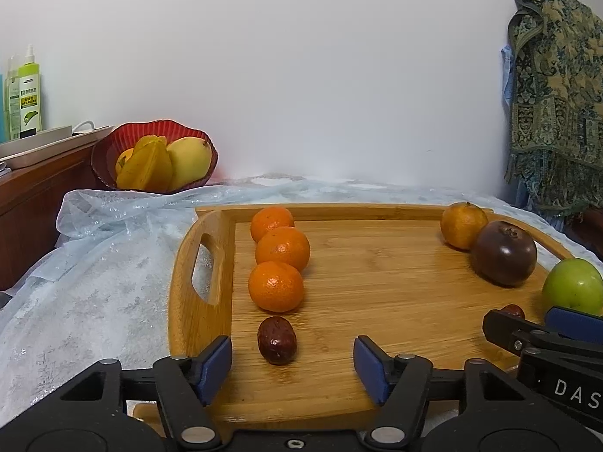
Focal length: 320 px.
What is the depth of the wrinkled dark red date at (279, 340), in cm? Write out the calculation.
True size ≈ 2.1 cm
Edges: (257, 340), (296, 340)
Size in pixels = 296 - 257 = 39 px
Distance = focal length · true size / size in pixels = 320 · 2.1 / 39 = 17.2 cm
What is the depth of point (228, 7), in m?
0.486
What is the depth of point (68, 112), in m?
0.537
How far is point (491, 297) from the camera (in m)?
0.234
